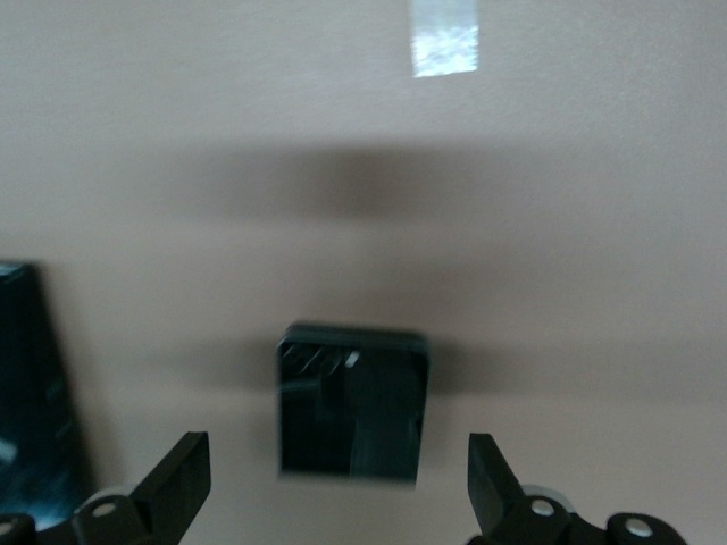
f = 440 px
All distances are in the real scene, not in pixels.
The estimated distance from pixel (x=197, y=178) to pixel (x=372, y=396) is 125mm.
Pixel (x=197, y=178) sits 190mm from the camera.
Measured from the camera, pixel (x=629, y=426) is 224mm away.
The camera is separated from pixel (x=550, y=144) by 178mm.
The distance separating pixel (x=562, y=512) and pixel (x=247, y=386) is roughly 164mm.
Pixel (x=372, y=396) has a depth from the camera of 203mm.
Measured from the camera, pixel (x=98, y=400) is 234mm away.
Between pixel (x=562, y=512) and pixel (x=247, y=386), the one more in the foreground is pixel (x=562, y=512).
